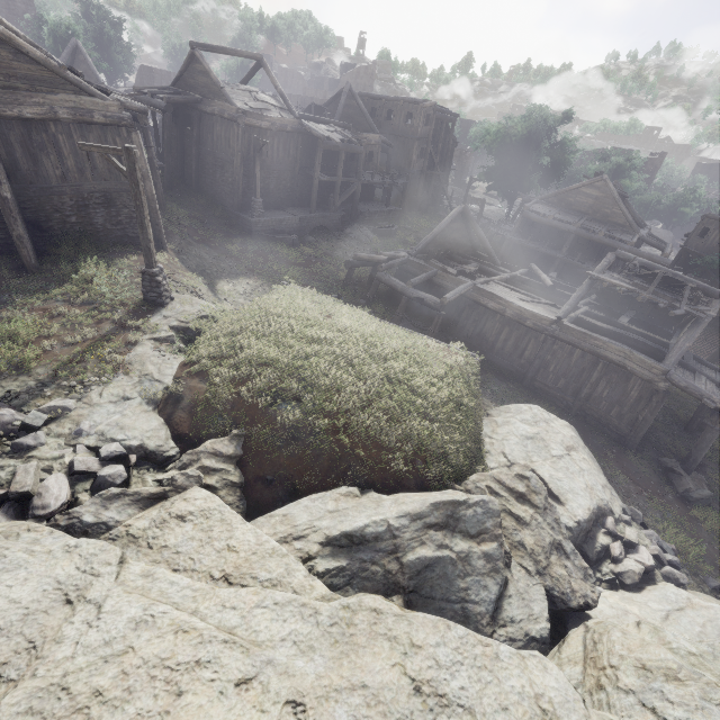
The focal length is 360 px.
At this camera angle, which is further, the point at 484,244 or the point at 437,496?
the point at 484,244

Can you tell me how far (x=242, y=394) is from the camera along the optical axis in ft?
30.9

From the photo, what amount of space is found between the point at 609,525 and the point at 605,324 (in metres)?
10.7

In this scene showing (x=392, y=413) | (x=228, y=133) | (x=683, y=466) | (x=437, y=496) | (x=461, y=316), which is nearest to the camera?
(x=437, y=496)

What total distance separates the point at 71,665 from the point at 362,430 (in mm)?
6299

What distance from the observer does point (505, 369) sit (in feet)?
62.0

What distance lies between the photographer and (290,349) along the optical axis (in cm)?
1067

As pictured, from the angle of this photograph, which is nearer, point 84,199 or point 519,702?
point 519,702

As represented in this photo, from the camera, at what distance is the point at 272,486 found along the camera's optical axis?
8422 mm

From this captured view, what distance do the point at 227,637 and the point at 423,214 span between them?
41761mm

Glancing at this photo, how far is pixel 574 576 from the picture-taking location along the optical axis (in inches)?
344

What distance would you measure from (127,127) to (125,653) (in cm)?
1793

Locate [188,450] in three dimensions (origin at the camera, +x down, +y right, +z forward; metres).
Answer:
(2.20, -4.17, 8.76)

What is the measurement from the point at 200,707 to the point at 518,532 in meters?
7.46

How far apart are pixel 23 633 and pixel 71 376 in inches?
240

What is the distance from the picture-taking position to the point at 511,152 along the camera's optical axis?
40.4 meters

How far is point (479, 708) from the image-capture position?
14.6 ft

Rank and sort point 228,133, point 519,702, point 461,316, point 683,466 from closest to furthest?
point 519,702, point 683,466, point 461,316, point 228,133

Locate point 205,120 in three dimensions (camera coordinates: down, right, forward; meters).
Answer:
(-16.41, -10.62, 24.72)

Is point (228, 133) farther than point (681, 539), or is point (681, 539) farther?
point (228, 133)

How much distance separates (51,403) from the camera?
8.14 metres

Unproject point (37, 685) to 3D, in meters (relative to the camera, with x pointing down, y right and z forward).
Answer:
(3.83, -3.79, 4.23)

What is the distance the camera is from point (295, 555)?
691cm
